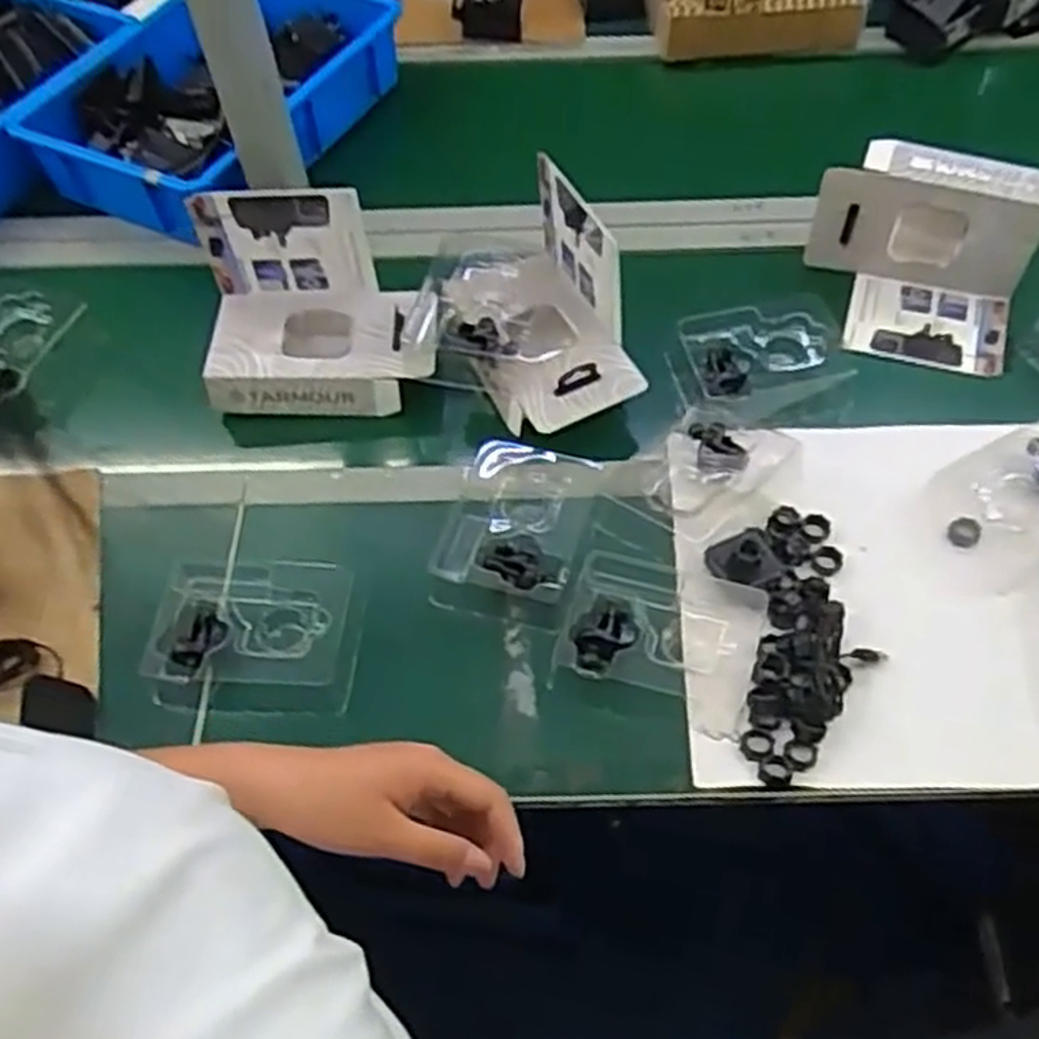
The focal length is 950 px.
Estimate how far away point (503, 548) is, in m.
0.828
